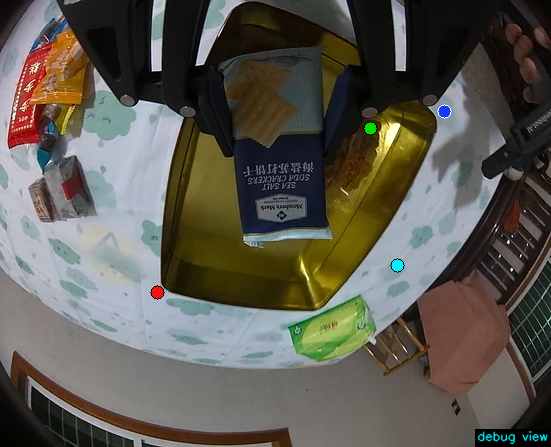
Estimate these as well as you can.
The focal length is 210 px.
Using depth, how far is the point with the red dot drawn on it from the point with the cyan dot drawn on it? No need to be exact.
Approx. 36 cm.

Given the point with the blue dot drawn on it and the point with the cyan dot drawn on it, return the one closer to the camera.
The point with the blue dot drawn on it.

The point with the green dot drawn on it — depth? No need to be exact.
Approx. 15 cm.

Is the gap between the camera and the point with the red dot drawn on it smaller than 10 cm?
No.

